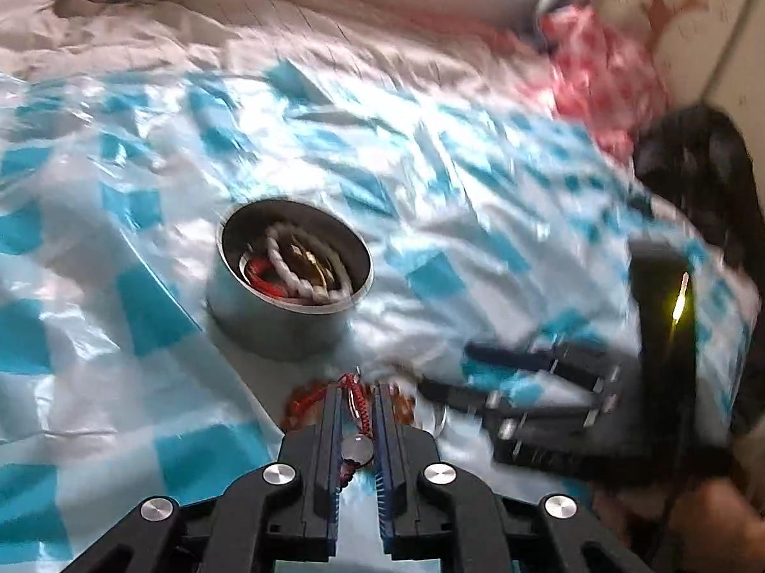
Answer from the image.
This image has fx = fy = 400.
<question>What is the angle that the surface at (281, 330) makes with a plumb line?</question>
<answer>0 degrees</answer>
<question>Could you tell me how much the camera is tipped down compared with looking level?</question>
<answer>41 degrees</answer>
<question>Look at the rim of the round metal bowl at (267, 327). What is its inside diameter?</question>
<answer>9 cm</answer>
